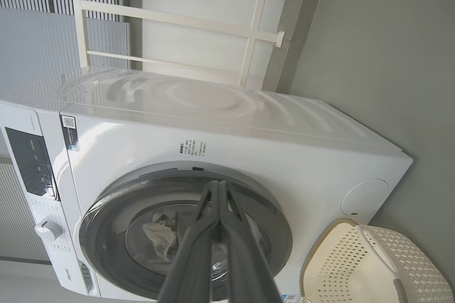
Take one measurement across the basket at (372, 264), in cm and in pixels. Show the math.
True size ≈ 24.6 cm
Edges: (303, 264), (433, 264)
Apparent size = 433 - 303 = 130 px
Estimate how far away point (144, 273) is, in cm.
55.1
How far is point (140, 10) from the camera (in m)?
0.908
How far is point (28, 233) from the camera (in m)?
1.434
